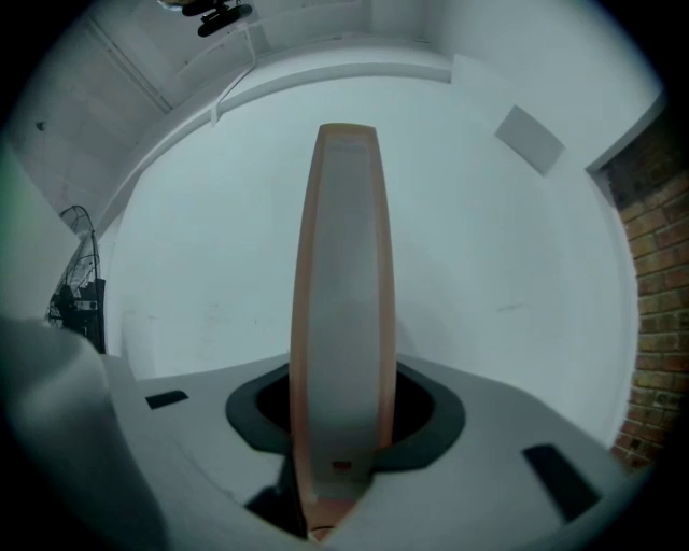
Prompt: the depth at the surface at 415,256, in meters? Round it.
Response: Around 0.30 metres

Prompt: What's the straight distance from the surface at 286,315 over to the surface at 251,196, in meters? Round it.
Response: Around 0.33 metres

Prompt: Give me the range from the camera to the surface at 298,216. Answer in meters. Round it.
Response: Around 0.35 metres

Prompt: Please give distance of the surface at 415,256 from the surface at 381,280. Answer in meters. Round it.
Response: Around 0.26 metres

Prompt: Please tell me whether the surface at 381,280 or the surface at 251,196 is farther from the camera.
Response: The surface at 251,196

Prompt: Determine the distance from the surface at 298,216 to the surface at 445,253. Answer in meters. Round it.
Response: Around 0.32 metres

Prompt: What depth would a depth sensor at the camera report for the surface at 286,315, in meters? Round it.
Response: Around 0.31 metres

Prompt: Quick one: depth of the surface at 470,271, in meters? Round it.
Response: Around 0.28 metres

